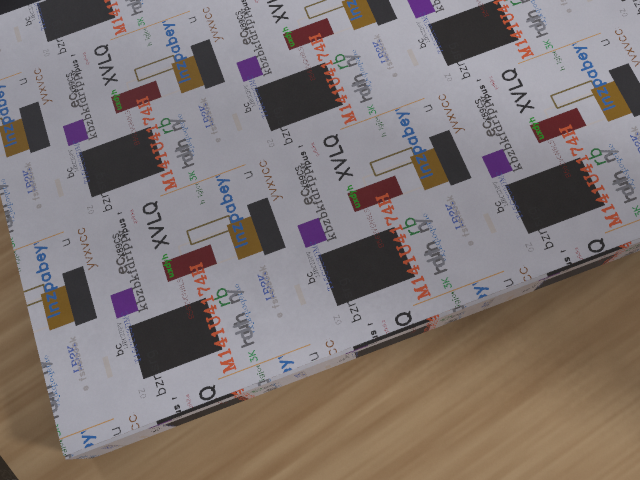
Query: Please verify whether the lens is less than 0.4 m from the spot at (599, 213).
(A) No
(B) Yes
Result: B
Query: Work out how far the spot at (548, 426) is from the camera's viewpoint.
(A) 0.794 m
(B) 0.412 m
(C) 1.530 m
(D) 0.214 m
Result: D
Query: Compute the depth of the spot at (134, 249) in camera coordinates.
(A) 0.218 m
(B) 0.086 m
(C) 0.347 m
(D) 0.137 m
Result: A
